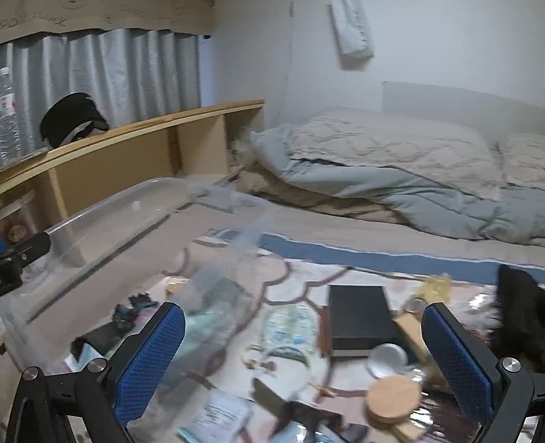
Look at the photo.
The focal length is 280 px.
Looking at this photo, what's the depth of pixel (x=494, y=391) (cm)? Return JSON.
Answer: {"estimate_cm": 4.7}
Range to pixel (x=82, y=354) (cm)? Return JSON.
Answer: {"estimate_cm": 27.7}
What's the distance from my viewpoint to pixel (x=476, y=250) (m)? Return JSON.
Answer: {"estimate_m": 0.570}
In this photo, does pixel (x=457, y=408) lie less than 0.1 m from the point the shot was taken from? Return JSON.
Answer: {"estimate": false}
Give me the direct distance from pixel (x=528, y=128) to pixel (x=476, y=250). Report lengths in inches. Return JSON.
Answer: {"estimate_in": 30.4}
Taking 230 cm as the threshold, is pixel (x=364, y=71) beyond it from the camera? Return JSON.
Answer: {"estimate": false}
